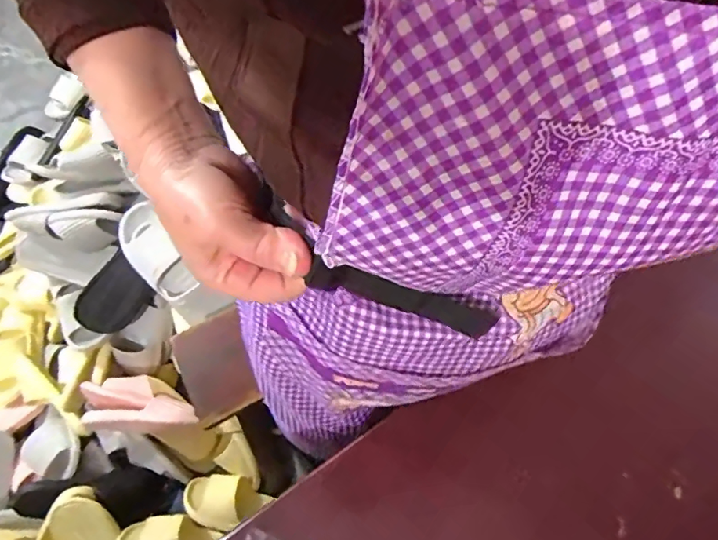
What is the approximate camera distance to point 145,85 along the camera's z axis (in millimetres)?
267

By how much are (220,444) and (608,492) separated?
2.830ft

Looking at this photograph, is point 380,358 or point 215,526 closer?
point 380,358

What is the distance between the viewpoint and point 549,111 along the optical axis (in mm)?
142

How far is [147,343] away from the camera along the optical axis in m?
1.08

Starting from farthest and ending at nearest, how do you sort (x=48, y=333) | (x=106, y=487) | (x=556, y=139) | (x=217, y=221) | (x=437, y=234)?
(x=48, y=333) > (x=106, y=487) > (x=217, y=221) > (x=437, y=234) > (x=556, y=139)

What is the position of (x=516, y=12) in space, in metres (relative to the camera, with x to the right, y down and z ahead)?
(0.040, -0.065, 0.121)

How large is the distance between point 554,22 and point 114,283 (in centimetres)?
104.0

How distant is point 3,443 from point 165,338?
427 millimetres

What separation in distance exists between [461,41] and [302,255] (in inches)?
5.94

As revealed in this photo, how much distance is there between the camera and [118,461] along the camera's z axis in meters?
1.07

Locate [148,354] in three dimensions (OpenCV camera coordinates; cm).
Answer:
(-47.8, 19.1, 109.4)

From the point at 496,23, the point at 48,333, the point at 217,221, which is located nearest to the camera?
the point at 496,23

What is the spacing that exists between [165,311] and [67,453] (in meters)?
0.37

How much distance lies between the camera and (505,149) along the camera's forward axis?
14.5cm

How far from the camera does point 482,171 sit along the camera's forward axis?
0.498 ft

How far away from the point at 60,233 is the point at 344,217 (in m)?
0.99

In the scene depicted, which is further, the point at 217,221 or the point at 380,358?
the point at 380,358

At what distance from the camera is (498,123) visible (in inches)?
5.49

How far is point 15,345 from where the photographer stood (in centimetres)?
115.7

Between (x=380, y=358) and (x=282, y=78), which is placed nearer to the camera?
(x=282, y=78)

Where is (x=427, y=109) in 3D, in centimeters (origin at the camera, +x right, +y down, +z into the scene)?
(2.0, -4.7, 14.1)

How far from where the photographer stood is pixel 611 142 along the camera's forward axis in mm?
150
